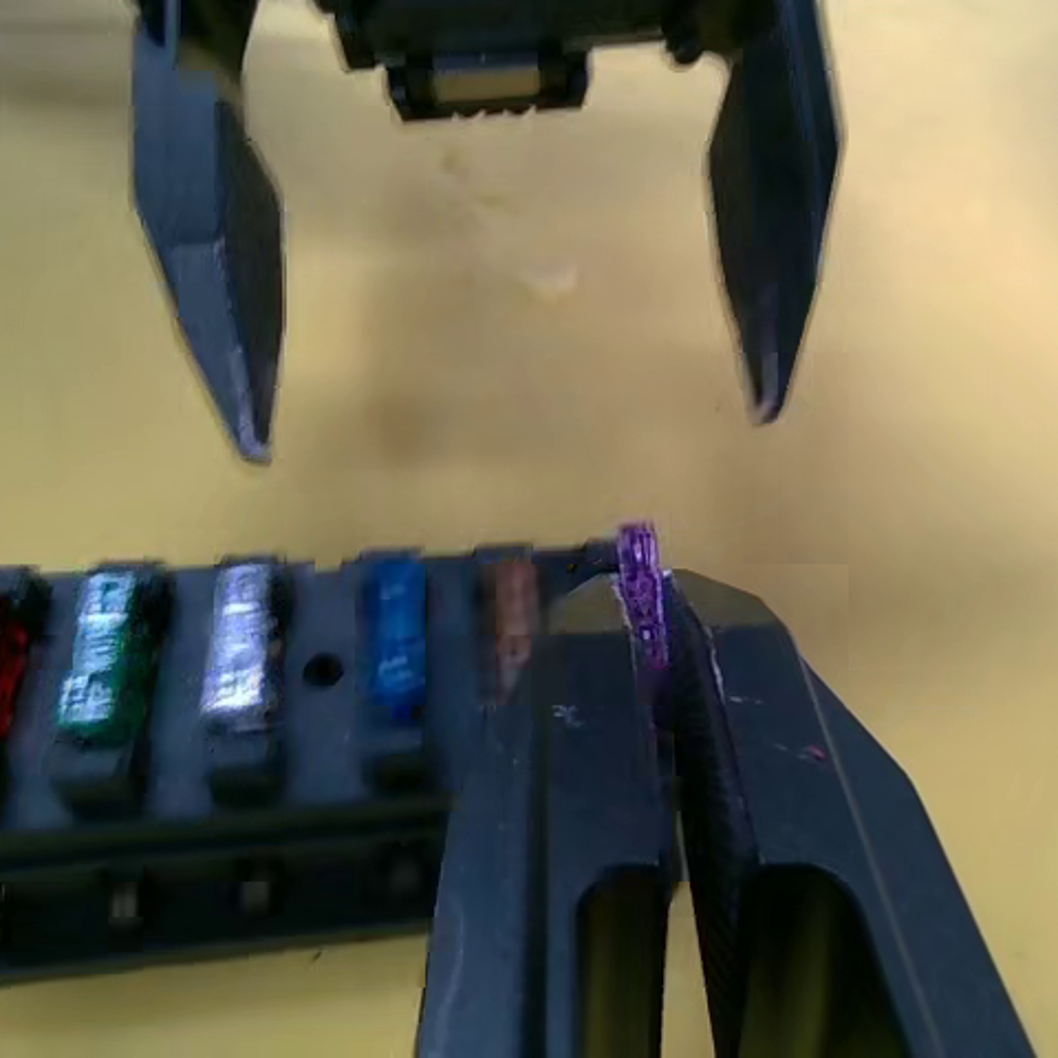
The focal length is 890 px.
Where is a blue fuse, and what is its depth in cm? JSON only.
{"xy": [397, 585], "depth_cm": 11.1}
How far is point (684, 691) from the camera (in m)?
0.079
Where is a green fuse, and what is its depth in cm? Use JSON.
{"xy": [104, 704], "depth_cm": 10.1}
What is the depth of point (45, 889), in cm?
11.0
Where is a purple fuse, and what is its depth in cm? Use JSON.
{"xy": [638, 549], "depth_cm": 10.8}
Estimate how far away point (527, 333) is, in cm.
18.2
